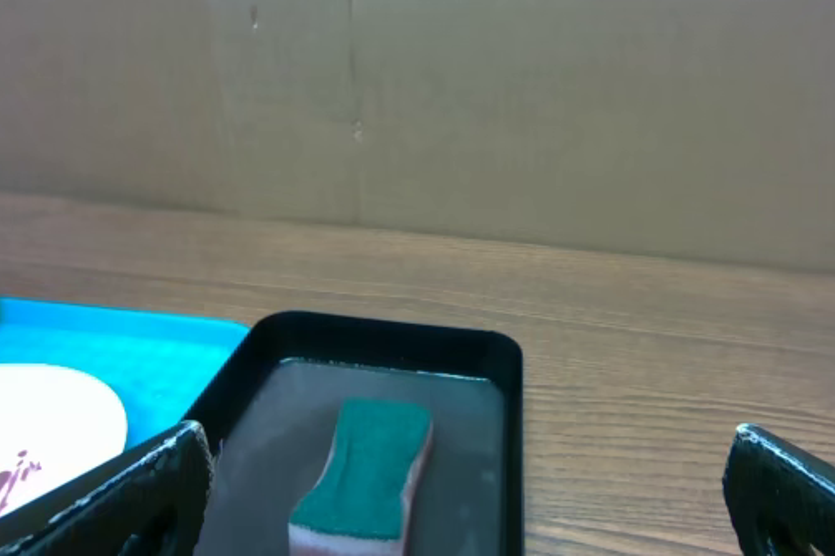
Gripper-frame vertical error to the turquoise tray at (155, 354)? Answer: 160 mm down
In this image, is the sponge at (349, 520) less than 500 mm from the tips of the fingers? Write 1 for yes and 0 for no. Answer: 1
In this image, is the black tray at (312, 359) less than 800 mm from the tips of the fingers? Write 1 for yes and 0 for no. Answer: 1
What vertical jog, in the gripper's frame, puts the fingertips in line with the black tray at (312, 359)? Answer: 165 mm down
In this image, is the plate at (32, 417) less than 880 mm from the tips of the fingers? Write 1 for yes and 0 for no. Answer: 1
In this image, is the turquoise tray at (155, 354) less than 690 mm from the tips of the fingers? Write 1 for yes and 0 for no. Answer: 1
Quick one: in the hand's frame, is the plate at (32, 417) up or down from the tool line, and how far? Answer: 152 mm down
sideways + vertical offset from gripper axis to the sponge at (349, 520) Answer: 55 mm left, 146 mm down
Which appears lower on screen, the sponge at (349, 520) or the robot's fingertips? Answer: the sponge at (349, 520)
